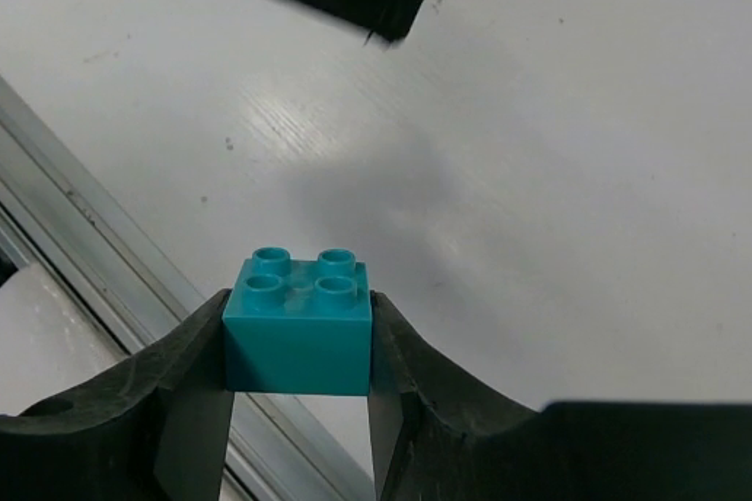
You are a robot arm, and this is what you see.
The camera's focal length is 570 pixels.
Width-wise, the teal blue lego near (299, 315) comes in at 1.2 in.
